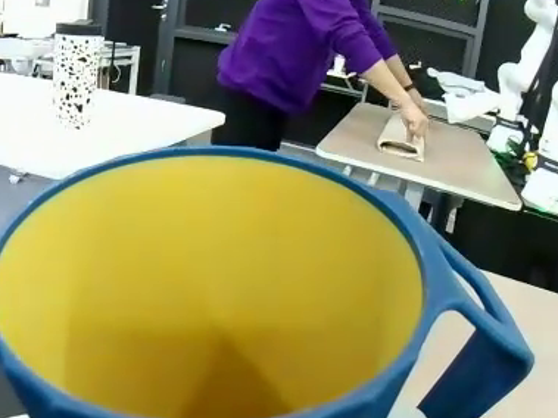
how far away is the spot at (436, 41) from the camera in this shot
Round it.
Approximately 404 cm
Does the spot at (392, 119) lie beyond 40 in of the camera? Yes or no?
Yes
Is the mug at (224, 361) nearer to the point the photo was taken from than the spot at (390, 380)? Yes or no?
No
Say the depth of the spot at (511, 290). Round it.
Approximately 56 cm
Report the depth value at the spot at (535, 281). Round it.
Approximately 153 cm
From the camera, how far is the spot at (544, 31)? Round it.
Approximately 196 cm
